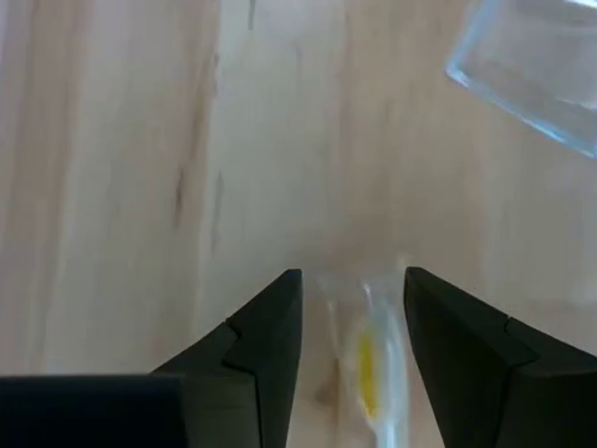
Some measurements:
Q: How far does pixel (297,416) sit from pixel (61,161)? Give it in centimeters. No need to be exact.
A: 11 centimeters
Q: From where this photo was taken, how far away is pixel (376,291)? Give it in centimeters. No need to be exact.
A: 12 centimeters
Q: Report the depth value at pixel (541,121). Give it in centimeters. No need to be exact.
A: 13 centimeters
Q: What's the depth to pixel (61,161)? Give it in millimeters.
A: 134 millimeters
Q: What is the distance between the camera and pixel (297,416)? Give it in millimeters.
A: 121 millimeters
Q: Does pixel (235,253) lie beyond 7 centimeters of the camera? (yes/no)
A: yes
